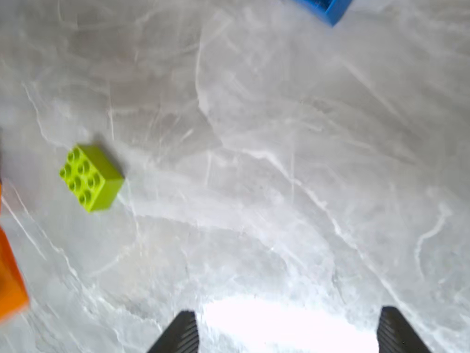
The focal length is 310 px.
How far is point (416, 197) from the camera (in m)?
0.181
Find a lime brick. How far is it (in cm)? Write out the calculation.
Position in the image: (92, 179)
Endpoints: (69, 152), (112, 202)
Apparent span = √((112 − 69)² + (202 − 152)²) = 66 px
True span ≈ 5.3 cm
Depth = focal length × true span / apparent span = 310 × 5.3 / 66 = 24.9 cm
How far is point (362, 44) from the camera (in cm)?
19.6
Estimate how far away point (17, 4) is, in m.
0.342
